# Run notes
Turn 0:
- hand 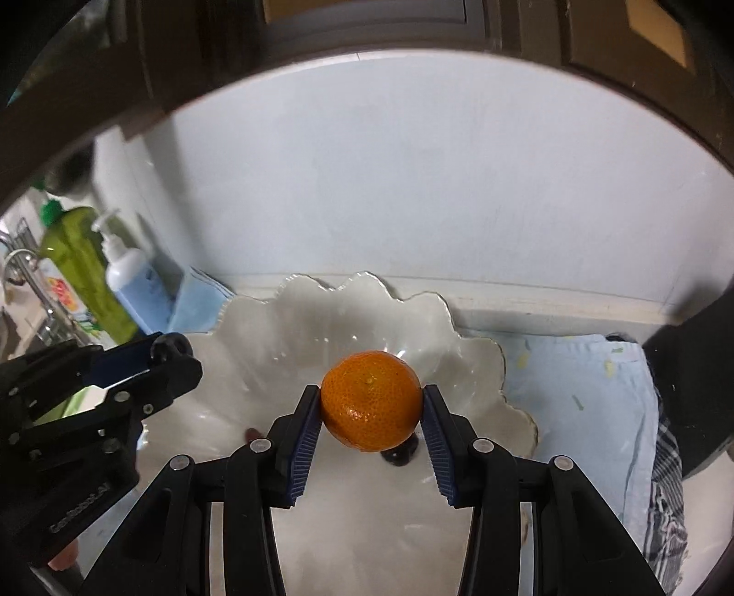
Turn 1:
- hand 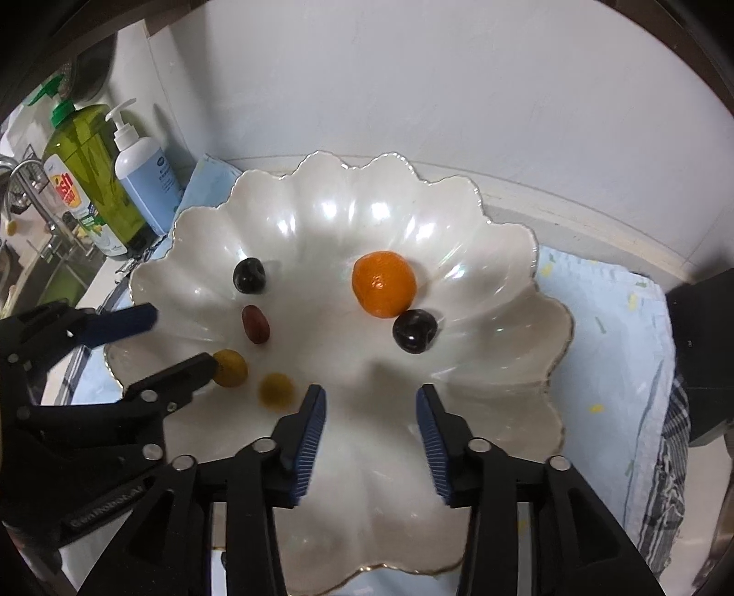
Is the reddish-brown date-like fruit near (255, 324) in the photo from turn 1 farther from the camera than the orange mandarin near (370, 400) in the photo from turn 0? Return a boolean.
true

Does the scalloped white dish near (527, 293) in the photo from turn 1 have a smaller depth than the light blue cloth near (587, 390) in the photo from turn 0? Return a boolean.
true

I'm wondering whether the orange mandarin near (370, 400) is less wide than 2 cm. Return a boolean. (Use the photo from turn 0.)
false

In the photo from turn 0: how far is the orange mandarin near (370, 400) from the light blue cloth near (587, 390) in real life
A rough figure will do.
roughly 22 cm

